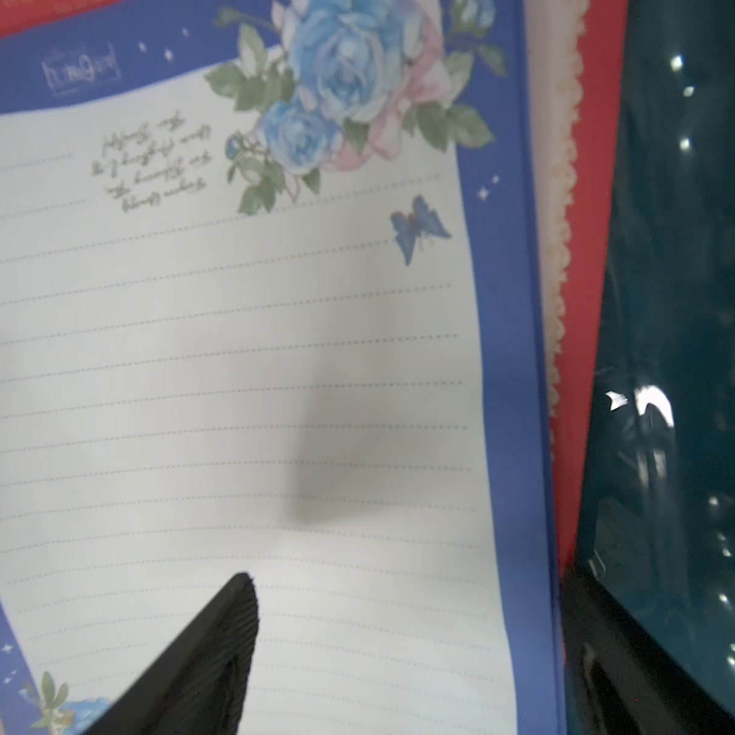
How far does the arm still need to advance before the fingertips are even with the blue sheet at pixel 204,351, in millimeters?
27 millimeters
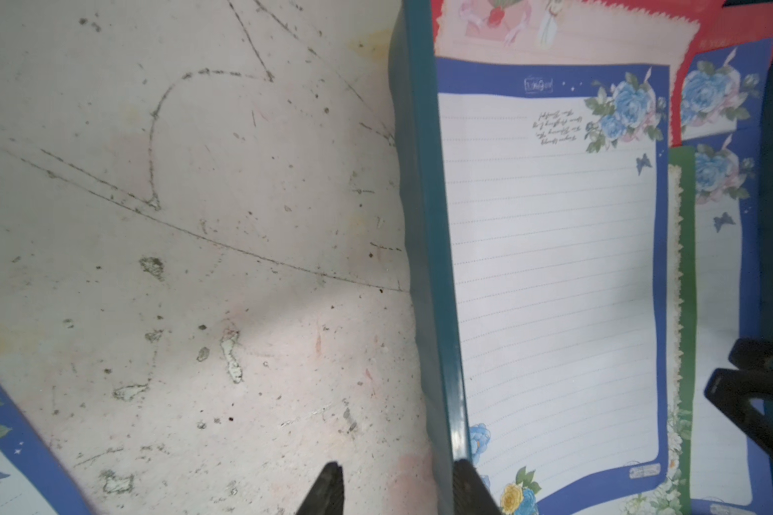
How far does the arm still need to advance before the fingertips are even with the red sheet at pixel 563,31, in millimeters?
142 millimeters
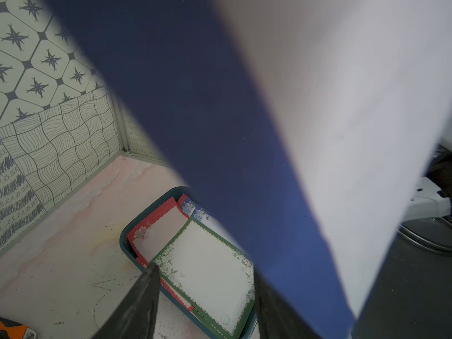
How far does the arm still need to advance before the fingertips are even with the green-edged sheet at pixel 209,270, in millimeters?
246 millimeters
